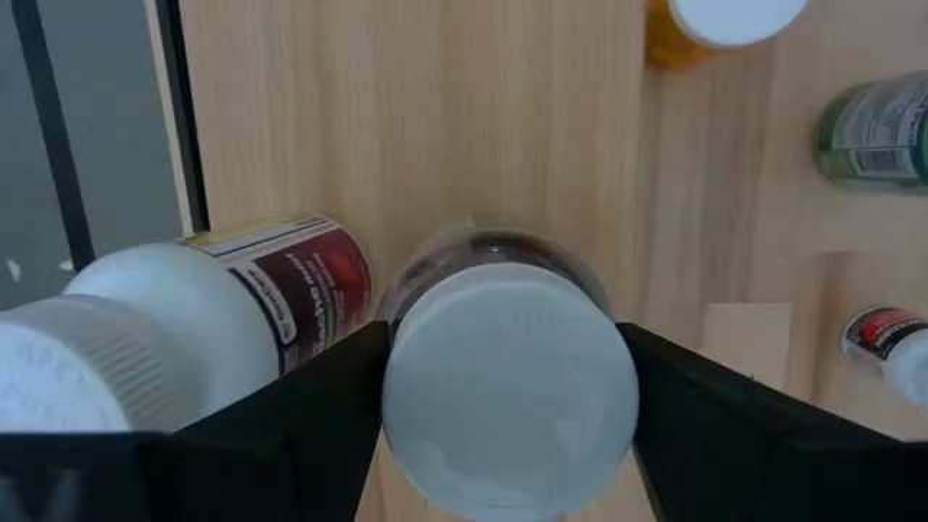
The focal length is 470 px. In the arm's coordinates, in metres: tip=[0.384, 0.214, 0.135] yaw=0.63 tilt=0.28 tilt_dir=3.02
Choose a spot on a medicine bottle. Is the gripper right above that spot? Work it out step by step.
Medicine bottle: pixel (508, 393)
Going straight down, the gripper lands at: (511, 347)
Gap right in the picture ≈ 0.002 m
Gap up in the picture ≈ 0.000 m
Picture right, in the arm's axes = (cos(yaw), sin(yaw)) = (cos(0.63), sin(0.63)) = (0.808, 0.589)
Picture up, in the arm's axes = (-sin(yaw), cos(yaw)) = (-0.589, 0.808)
Move = gap right · picture right + gap up · picture up = 0.002 · (0.808, 0.589) + 0.000 · (-0.589, 0.808) = (0.002, 0.001) m
New position = tip + move = (0.384, 0.214) + (0.002, 0.001) = (0.386, 0.215) m
Distance to move = √(0.002² + 0.001²) = 0.002 m
Lined up (within 0.02 m)? 0.002 < 0.02, so yes
